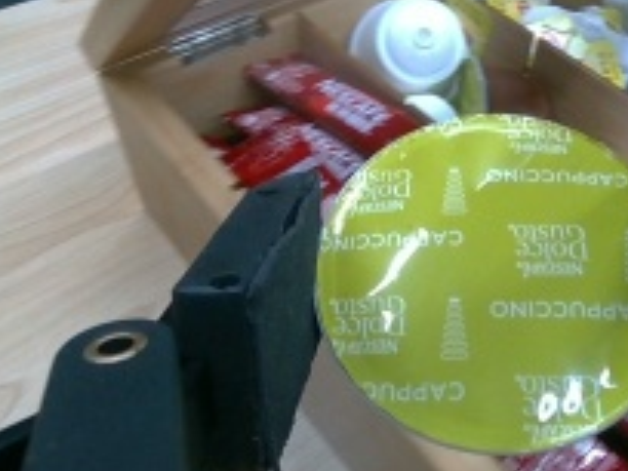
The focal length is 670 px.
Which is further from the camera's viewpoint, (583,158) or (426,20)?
(426,20)

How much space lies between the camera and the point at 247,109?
10.87 inches

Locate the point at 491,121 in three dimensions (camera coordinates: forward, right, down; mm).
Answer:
(94, 26, -17)

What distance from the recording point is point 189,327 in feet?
0.232

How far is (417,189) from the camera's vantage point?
0.090m

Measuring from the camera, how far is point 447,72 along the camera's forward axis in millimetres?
266

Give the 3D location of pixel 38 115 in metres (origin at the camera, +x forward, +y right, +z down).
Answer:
(0.352, -0.133, -0.060)

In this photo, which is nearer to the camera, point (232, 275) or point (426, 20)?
point (232, 275)

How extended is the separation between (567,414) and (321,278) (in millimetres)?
34

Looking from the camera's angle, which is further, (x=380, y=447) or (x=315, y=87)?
(x=315, y=87)

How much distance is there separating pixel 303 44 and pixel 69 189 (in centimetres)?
12.6

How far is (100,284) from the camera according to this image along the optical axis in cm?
28.7

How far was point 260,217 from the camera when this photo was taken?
3.33 inches

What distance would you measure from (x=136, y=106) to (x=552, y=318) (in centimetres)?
19.1

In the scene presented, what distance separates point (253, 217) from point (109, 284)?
215 millimetres

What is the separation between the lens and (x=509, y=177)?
0.088 m

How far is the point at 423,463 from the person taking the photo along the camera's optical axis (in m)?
0.163
